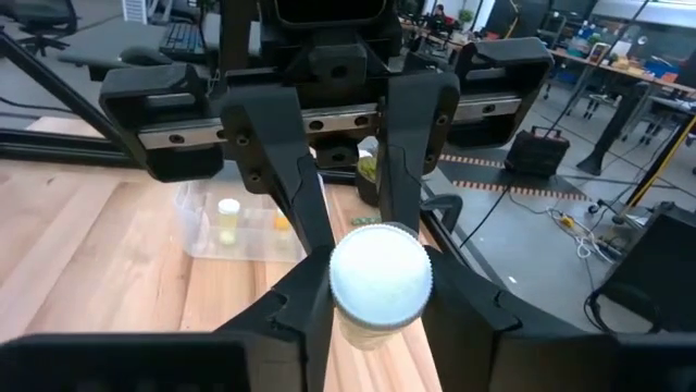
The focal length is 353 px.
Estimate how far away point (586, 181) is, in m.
3.561
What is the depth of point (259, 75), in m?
0.151
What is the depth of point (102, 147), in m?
0.621
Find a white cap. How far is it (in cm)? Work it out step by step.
Pixel: (380, 274)
Endpoints: (380, 225), (380, 330)
Size in pixels = 330 - 225 = 105 px
Real size ≈ 2.7 cm
Depth = focal length * real size / size in pixels = 353 * 2.7 / 105 = 9.1 cm
